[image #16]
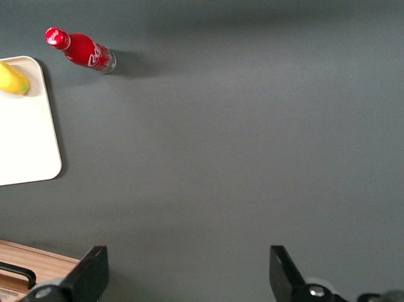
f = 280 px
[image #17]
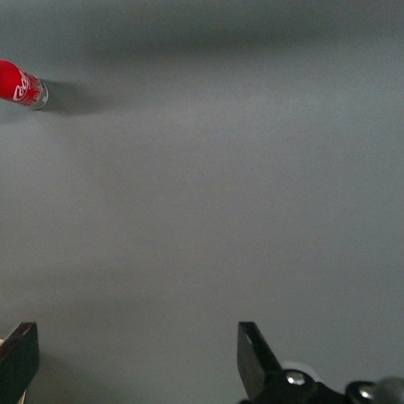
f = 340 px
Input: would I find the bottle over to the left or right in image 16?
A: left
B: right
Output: A
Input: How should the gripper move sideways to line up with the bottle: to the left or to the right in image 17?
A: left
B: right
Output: A
